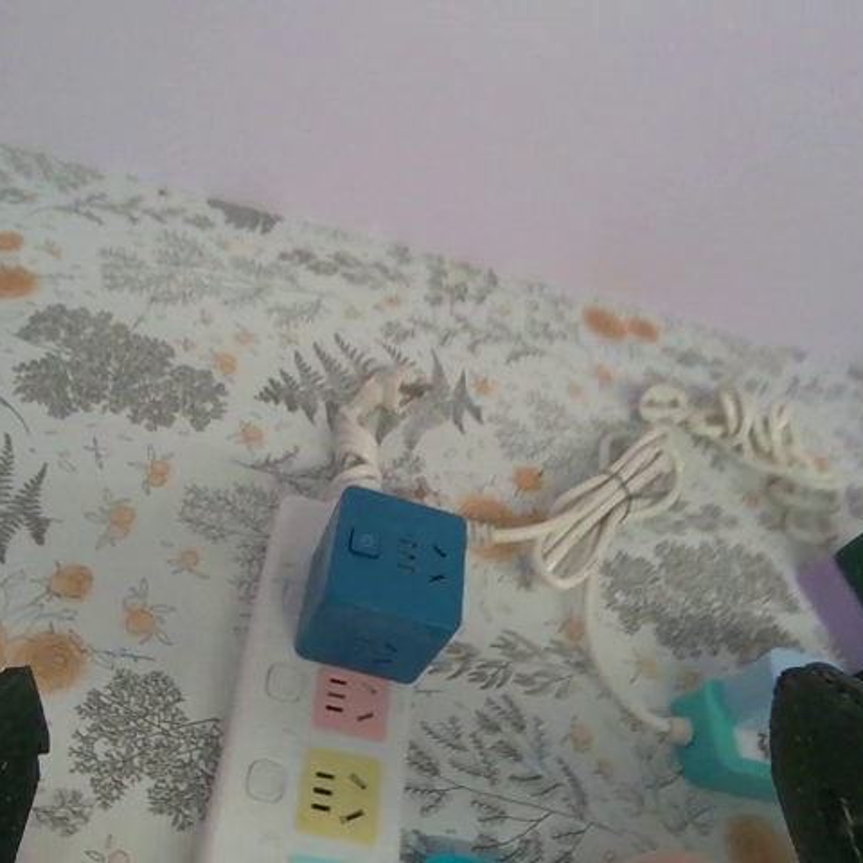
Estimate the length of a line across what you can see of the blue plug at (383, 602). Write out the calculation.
Physical span ≈ 7.9 cm
Endpoints: (366, 672), (408, 501)
Span in pixels = √((408 - 366)² + (672 - 501)²) = 176 px
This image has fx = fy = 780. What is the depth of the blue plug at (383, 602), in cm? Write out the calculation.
Distance from the camera = focal length · physical span / span in pixels = 780 · 7.9 / 176 = 35.0 cm
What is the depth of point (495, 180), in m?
0.592
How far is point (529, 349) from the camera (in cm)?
60.3
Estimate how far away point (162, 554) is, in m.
0.397
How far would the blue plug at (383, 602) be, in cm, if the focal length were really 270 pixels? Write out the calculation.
Distance from the camera = focal length · physical span / span in pixels = 270 · 7.9 / 176 = 12.1 cm
